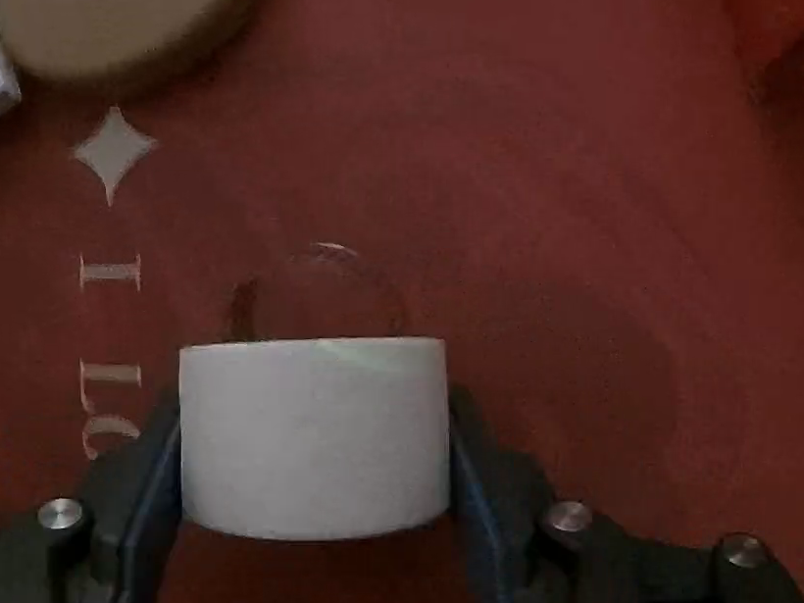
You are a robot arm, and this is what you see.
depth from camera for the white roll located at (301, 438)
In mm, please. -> About 87 mm from the camera.
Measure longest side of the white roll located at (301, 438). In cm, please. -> It's about 4.5 cm long.
